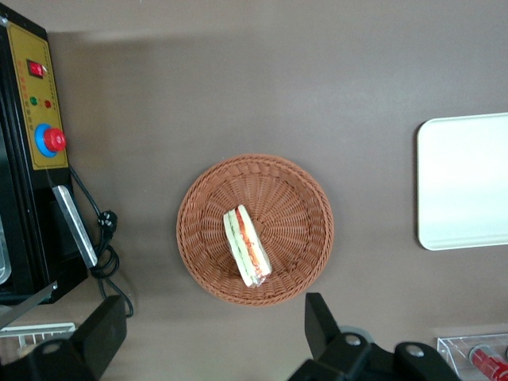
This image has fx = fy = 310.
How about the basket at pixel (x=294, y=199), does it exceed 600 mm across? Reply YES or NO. NO.
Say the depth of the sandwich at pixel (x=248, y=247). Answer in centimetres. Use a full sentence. The sandwich at pixel (x=248, y=247) is at a depth of 53.7 cm.
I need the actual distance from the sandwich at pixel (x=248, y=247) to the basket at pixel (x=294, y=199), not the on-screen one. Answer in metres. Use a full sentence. A string stretched from the sandwich at pixel (x=248, y=247) to the basket at pixel (x=294, y=199) would measure 0.141 m.
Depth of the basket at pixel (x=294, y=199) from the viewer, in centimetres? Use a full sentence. The range from the camera to the basket at pixel (x=294, y=199) is 61.0 cm.
